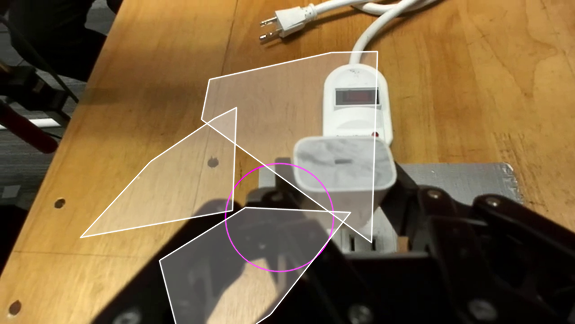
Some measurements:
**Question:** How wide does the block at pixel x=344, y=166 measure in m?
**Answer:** about 0.042 metres

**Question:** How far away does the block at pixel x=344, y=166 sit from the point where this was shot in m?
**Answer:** about 0.142 metres

